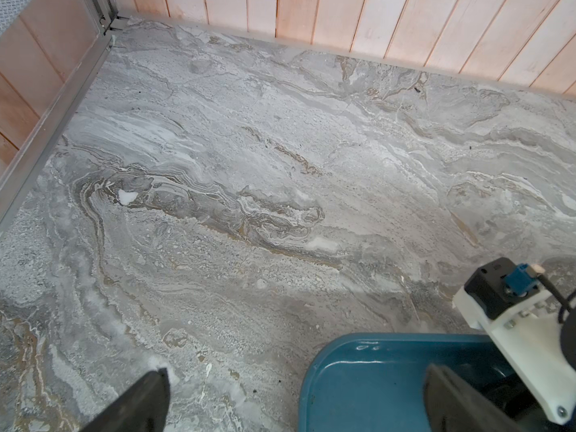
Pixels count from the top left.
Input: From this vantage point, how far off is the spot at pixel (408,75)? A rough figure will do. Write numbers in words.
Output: forty-five centimetres
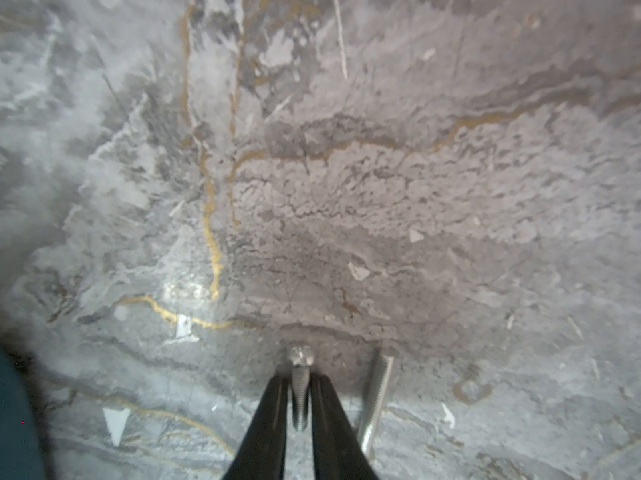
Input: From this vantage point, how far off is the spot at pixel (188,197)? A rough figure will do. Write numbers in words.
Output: seven centimetres
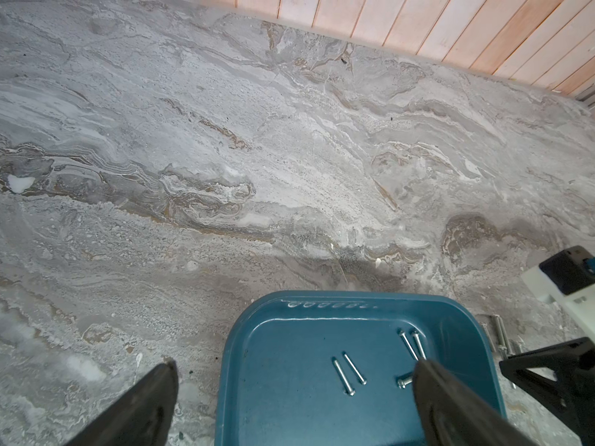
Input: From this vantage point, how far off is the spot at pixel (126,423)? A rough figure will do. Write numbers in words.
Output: seven centimetres
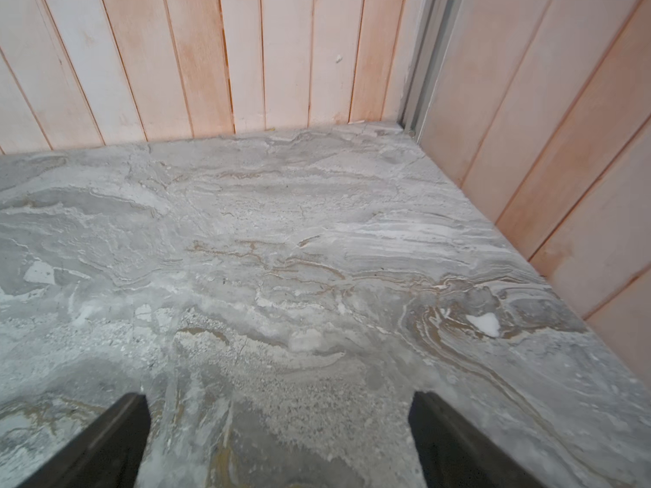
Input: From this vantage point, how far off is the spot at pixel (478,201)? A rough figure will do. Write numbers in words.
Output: thirty-seven centimetres
